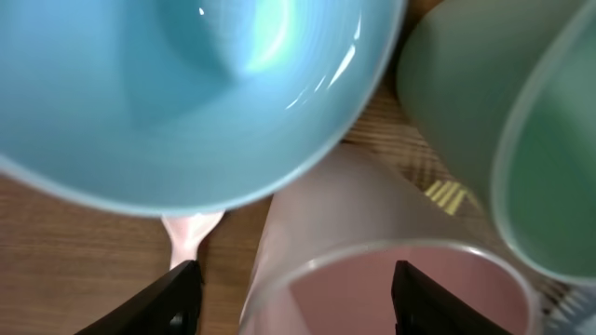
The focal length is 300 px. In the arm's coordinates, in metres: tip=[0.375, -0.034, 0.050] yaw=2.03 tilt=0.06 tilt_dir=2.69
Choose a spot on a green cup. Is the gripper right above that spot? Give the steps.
Green cup: at (497, 69)
Spot straight below the gripper: (291, 186)
Gap right in the picture ≈ 0.037 m
Gap up in the picture ≈ 0.064 m
Picture right, in the arm's axes = (cos(yaw), sin(yaw)) = (cos(2.03), sin(2.03)) = (-0.443, 0.896)
Picture up, in the arm's axes = (-sin(yaw), cos(yaw)) = (-0.896, -0.443)
Move = gap right * picture right + gap up * picture up = 0.037 * (-0.443, 0.896) + 0.064 * (-0.896, -0.443) = (-0.074, 0.005) m
Target = tip + move = (0.375, -0.034) + (-0.074, 0.005) = (0.301, -0.029) m
Distance to move = sqrt((-0.074)^2 + 0.005^2) = 0.074 m
Lined up (within 0.02 m)? 0.074 >= 0.02, so no
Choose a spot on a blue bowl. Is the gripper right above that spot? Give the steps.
Blue bowl: at (179, 101)
Spot straight below the gripper: (291, 186)
Gap right in the picture ≈ -0.037 m
Gap up in the picture ≈ 0.049 m
Picture right, in the arm's axes = (cos(yaw), sin(yaw)) = (cos(2.03), sin(2.03)) = (-0.443, 0.896)
Picture up, in the arm's axes = (-sin(yaw), cos(yaw)) = (-0.896, -0.443)
Move = gap right * picture right + gap up * picture up = -0.037 * (-0.443, 0.896) + 0.049 * (-0.896, -0.443) = (-0.028, -0.055) m
Target = tip + move = (0.375, -0.034) + (-0.028, -0.055) = (0.347, -0.089) m
Distance to move = sqrt((-0.028)^2 + (-0.055)^2) = 0.062 m
Lined up (within 0.02 m)? 0.062 >= 0.02, so no
